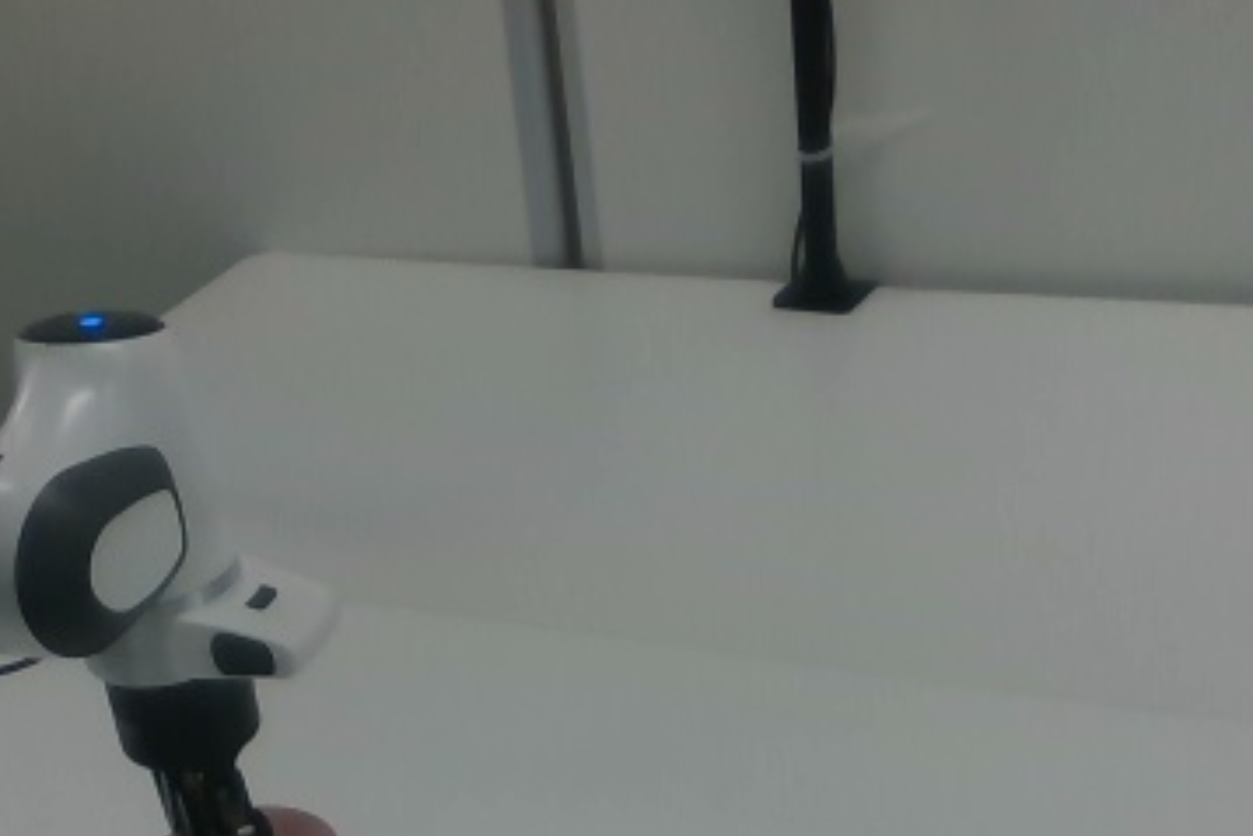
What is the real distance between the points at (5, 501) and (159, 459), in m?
0.090
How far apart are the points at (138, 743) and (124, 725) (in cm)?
1.1
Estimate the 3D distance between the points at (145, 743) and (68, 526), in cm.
18.3
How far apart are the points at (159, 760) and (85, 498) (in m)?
0.192
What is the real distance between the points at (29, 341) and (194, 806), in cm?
26.4
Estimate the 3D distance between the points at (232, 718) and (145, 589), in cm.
13.5
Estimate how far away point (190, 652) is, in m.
1.046
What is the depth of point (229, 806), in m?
1.100
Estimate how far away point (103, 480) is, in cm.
95.0
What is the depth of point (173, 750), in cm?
108.5
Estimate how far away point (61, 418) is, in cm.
95.9
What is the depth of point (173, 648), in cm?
104.5
